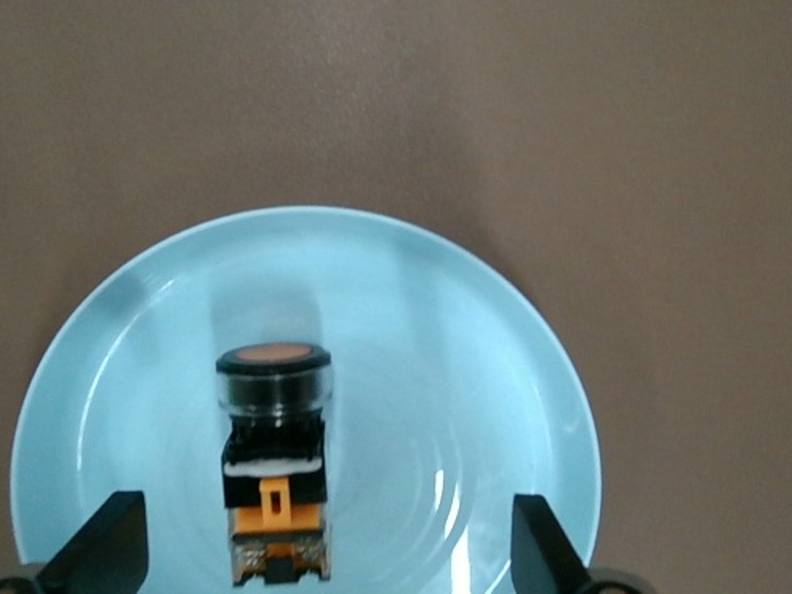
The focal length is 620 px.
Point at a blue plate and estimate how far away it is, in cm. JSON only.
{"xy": [456, 413], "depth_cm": 20.8}
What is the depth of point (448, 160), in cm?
20.1
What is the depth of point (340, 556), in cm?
21.5
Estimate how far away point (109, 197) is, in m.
0.199
